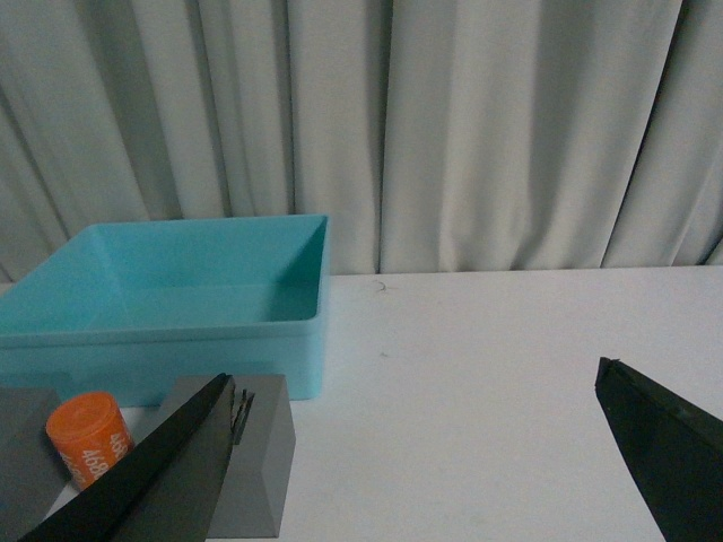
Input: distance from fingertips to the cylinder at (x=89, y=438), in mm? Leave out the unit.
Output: 307
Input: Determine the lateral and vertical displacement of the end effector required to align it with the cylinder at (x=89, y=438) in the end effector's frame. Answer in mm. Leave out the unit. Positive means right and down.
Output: [-201, 187]
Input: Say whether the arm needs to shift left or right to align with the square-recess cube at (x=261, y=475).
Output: left
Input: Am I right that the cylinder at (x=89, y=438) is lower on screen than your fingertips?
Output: yes
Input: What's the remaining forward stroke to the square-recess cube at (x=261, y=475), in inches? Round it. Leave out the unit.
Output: 4
